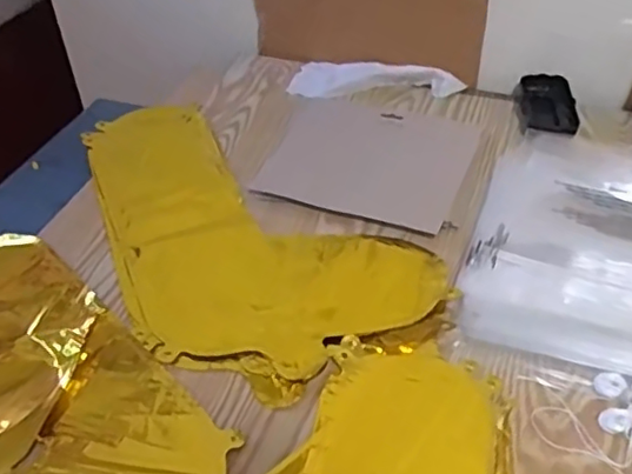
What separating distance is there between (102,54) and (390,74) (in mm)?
593

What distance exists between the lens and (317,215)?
671 mm

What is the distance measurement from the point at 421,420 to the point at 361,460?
0.054 metres

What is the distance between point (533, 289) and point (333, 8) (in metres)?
0.471

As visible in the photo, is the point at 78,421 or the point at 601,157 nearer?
the point at 78,421

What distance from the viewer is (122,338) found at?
0.549 metres

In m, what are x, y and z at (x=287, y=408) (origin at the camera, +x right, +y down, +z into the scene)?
(-0.021, 0.125, 0.505)

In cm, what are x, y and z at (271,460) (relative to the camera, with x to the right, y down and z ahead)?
(-3.1, 15.2, 47.2)

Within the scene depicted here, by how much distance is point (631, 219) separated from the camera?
624 mm

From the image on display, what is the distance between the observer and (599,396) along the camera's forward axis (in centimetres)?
50.3

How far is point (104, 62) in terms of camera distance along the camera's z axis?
120.1 centimetres

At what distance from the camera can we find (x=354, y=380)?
0.517 m

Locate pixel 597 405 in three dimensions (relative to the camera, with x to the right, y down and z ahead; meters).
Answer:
(0.198, 0.119, 0.498)

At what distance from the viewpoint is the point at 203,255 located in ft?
2.051

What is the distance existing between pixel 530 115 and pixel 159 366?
0.494 m

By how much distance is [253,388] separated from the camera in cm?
51.8

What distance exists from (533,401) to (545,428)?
0.022 meters

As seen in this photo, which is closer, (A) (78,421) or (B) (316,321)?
(A) (78,421)

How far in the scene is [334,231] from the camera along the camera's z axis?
0.655 meters

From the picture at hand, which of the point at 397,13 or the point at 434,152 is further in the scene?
the point at 397,13

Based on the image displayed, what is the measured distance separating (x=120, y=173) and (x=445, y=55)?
1.344ft

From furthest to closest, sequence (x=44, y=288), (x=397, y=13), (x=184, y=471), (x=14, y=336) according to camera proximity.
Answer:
(x=397, y=13)
(x=44, y=288)
(x=14, y=336)
(x=184, y=471)

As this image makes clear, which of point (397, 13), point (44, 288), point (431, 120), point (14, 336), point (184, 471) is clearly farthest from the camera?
point (397, 13)
